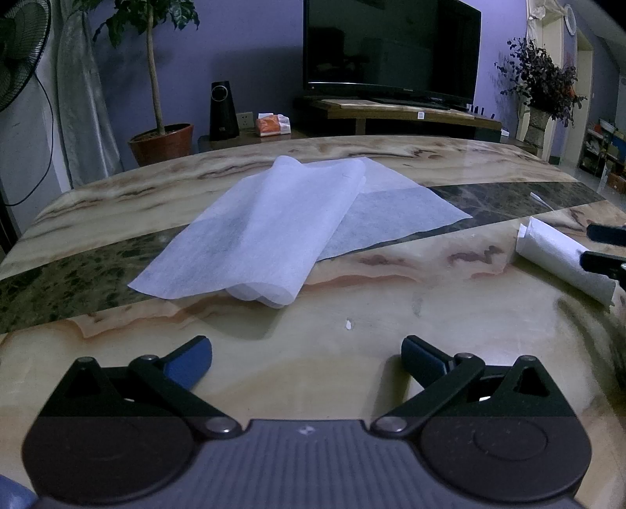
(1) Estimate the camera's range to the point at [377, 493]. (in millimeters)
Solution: 38
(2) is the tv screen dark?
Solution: Yes, the TV screen is dark.
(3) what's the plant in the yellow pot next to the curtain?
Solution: The pot near the curtain is reddish-brown, not yellow, and it holds a thin-stemmed leafy plant.
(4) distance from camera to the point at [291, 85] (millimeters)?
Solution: 1218
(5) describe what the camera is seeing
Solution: A gripper is over a marble-patterned table with a thin white sheet and a white roll on it, in a room with a TV, plants and a fan.
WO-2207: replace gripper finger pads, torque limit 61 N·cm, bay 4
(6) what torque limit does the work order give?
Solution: 61 N·cm
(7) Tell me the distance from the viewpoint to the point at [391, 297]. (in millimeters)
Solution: 191
